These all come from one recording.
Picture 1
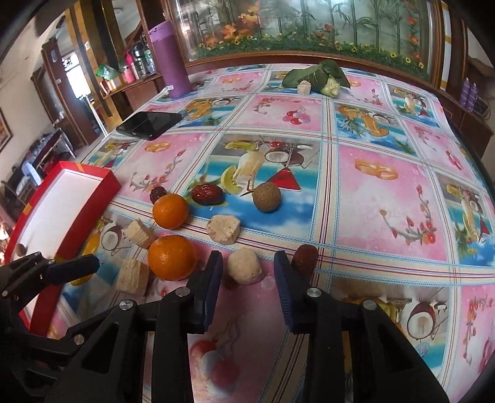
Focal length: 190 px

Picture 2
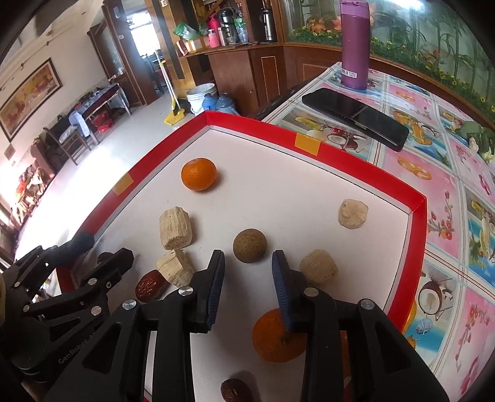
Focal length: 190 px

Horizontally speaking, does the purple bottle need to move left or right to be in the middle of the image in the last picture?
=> Left.
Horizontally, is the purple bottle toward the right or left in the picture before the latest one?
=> Left.
